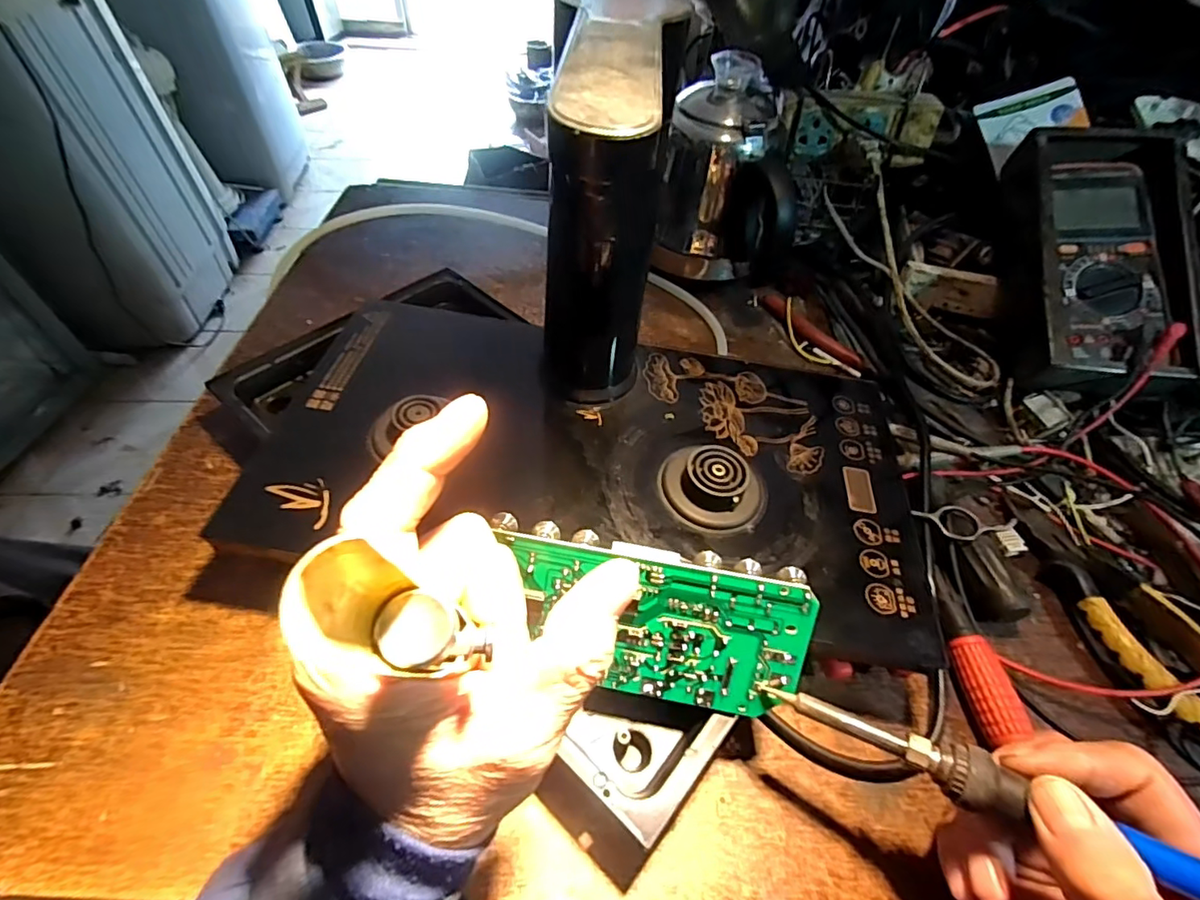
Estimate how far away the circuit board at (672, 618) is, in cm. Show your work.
Endpoints: (525, 595), (812, 638)
Real span ~ 13.5 cm
Apparent span = sqrt((812 - 525)**2 + (638 - 595)**2) = 290 px
Focal length ~ 550 px
Depth = focal length * real span / apparent span = 550 * 13.5 / 290 = 25.6 cm
